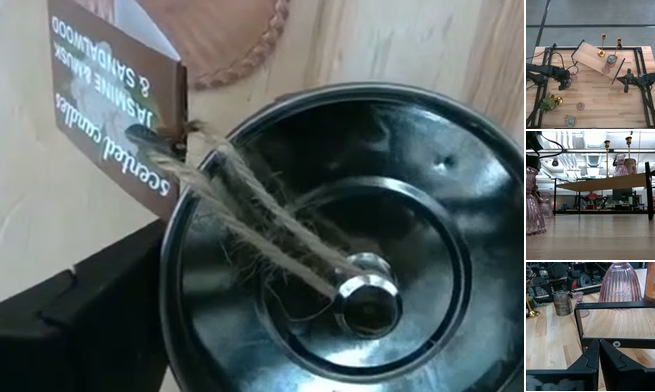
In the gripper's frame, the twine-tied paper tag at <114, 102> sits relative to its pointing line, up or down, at 31 mm up.
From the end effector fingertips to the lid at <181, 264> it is 43 mm.
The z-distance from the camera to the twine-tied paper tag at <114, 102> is 98 mm.
